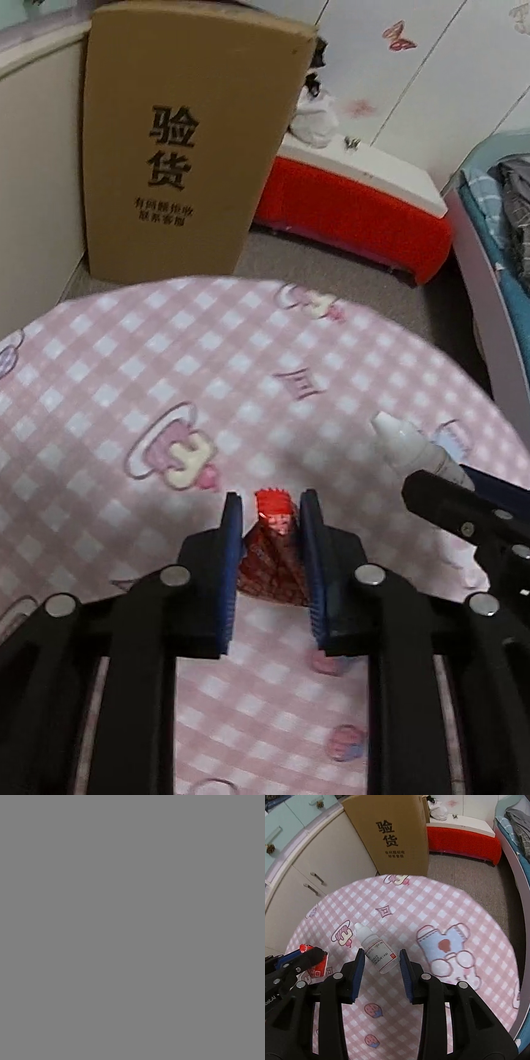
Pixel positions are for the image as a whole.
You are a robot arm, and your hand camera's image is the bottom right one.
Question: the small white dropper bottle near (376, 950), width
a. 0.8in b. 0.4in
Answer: a.

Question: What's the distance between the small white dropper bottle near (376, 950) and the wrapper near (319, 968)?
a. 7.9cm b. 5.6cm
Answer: a.

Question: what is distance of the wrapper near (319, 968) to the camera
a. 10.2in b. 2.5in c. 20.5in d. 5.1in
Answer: d.

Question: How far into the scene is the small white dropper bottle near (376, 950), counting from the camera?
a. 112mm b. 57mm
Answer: a.

